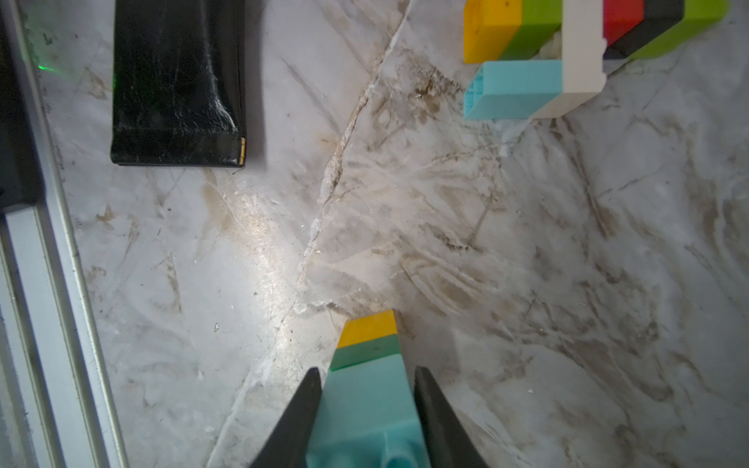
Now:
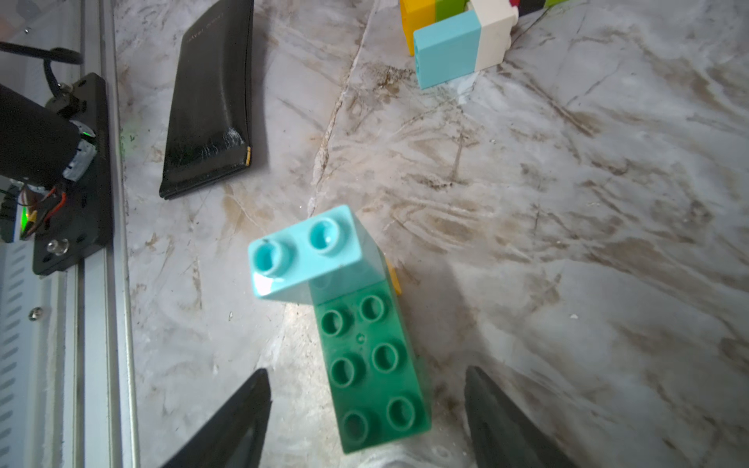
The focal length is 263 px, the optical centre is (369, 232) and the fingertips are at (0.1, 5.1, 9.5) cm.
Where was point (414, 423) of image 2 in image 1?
out of view
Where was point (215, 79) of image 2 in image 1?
[194, 15]
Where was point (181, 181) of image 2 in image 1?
[144, 150]
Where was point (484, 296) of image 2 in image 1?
[467, 362]
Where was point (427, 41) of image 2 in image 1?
[495, 86]
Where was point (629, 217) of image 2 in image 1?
[602, 322]
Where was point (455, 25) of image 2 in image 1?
[533, 75]
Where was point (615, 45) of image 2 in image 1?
[668, 142]
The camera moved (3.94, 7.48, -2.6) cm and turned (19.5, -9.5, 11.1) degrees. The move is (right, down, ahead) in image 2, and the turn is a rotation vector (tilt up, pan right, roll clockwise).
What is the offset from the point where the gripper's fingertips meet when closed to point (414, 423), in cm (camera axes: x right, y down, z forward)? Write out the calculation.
In image 1: out of view, so can't triangulate
Depth by eye ≈ 9.0 cm
Right of the camera ≈ 1.6 cm
Down from the camera ≈ 6.1 cm
Offset = (right, down, depth) − fingertips = (1.6, 6.1, 9.0) − (0.1, 5.1, 9.5) = (1.5, 1.0, -0.5) cm
Between the fingers? yes
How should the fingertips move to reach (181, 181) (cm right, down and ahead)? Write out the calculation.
In image 1: (144, 150)
Lens distortion: small
Corrected for the turn = (144, 150) rotated by (-19.5, 9.5, -11.1) degrees = (212, 280)
Shift in y = 280 − 181 = 99 px
Pixels from centre = 280 − 232 = 48 px
Depth = (focal length × move down − pixels from centre × move ahead) / shift = (263 × 7.48 − 48 × (-2.6)) / 99 = (1967.24 − (-124.8)) / 99 = 2092.04 / 99 = 21.1 cm
Right of the camera ≈ -15.0 cm
Down from the camera ≈ -3.9 cm
Offset = (right, down, depth) − fingertips = (-15.0, -3.9, 21.1) − (0.1, 5.1, 9.5) = (-15.1, -9.0, 11.6) cm
Between the fingers? no
